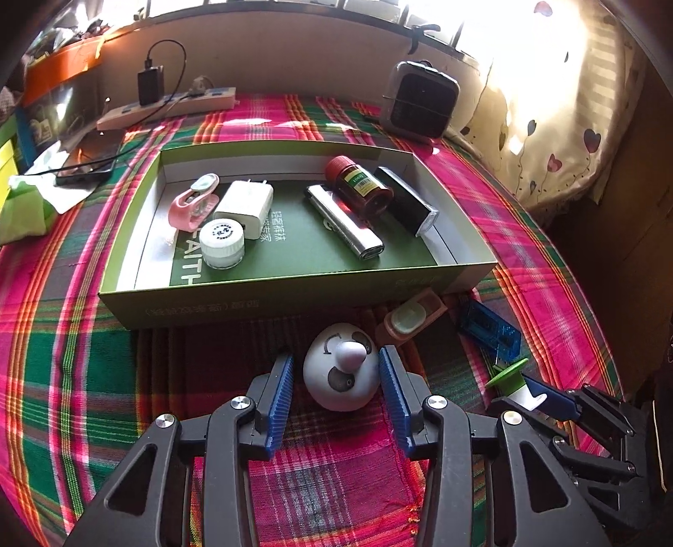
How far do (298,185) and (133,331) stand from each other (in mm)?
170

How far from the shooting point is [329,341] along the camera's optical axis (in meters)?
0.115

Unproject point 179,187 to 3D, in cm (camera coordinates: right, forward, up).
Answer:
(-13.3, 18.1, 8.4)

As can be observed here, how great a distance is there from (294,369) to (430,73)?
0.425m

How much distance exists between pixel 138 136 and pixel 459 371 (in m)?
0.449

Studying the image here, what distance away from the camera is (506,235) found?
25.8 centimetres

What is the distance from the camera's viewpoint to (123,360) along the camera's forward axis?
10.0 centimetres

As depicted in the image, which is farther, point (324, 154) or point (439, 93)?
point (439, 93)

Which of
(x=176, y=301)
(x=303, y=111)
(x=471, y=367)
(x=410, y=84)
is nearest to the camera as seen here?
(x=176, y=301)

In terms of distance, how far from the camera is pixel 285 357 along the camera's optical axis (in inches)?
4.37

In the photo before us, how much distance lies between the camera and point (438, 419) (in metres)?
0.070

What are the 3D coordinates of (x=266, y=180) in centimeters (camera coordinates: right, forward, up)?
(-6.0, 20.6, 9.2)

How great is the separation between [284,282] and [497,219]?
0.973ft

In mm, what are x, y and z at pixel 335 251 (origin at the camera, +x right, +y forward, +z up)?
(0, 174, 23)

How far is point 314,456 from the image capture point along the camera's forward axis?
10.0cm

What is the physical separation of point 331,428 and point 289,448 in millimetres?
22

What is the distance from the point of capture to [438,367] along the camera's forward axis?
14.1 cm

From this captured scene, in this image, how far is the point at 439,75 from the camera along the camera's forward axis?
27.6 cm

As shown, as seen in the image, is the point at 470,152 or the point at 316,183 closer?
the point at 316,183

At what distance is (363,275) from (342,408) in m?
0.063

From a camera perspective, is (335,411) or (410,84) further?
(410,84)

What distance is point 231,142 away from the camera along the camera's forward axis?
177mm

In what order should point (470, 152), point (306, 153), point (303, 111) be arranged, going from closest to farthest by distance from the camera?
1. point (306, 153)
2. point (303, 111)
3. point (470, 152)
